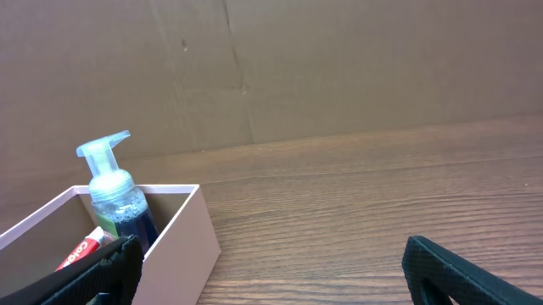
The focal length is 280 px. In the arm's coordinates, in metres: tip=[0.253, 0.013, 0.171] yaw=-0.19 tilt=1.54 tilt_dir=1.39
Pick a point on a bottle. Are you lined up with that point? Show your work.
Bottle: pixel (120, 202)
Where the gripper would land, going straight down: below the image
Offset right in the image ≈ -0.168 m
Offset up in the image ≈ 0.158 m
Image right, in the arm's axes = (cos(yaw), sin(yaw)) = (cos(-0.19), sin(-0.19)) = (0.982, -0.189)
Image up, in the arm's axes = (-sin(yaw), cos(yaw)) = (0.189, 0.982)
Move = offset right * image right + offset up * image up = -0.168 * (0.982, -0.189) + 0.158 * (0.189, 0.982) = (-0.135, 0.187) m
Goal = tip + move = (0.253, 0.013) + (-0.135, 0.187) = (0.118, 0.200) m
Length of the move = sqrt((-0.135)^2 + 0.187^2) = 0.231 m
Lined up (within 0.02 m)? 0.231 >= 0.02, so no
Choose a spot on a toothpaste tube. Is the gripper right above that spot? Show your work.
Toothpaste tube: pixel (93, 241)
Where the gripper would land, going straight down: below the image
Offset right in the image ≈ -0.241 m
Offset up in the image ≈ 0.180 m
Image right, in the arm's axes = (cos(yaw), sin(yaw)) = (cos(-0.19), sin(-0.19)) = (0.982, -0.189)
Image up, in the arm's axes = (-sin(yaw), cos(yaw)) = (0.189, 0.982)
Move = offset right * image right + offset up * image up = -0.241 * (0.982, -0.189) + 0.180 * (0.189, 0.982) = (-0.203, 0.222) m
Goal = tip + move = (0.253, 0.013) + (-0.203, 0.222) = (0.050, 0.235) m
Length of the move = sqrt((-0.203)^2 + 0.222^2) = 0.301 m
Lined up (within 0.02 m)? 0.301 >= 0.02, so no
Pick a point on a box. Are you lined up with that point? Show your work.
Box: pixel (38, 242)
Where the gripper would land, going straight down: below the image
Offset right in the image ≈ -0.284 m
Offset up in the image ≈ 0.159 m
Image right, in the arm's axes = (cos(yaw), sin(yaw)) = (cos(-0.19), sin(-0.19)) = (0.982, -0.189)
Image up, in the arm's axes = (-sin(yaw), cos(yaw)) = (0.189, 0.982)
Move = offset right * image right + offset up * image up = -0.284 * (0.982, -0.189) + 0.159 * (0.189, 0.982) = (-0.249, 0.210) m
Goal = tip + move = (0.253, 0.013) + (-0.249, 0.210) = (0.004, 0.223) m
Length of the move = sqrt((-0.249)^2 + 0.210^2) = 0.326 m
Lined up (within 0.02 m)? 0.326 >= 0.02, so no
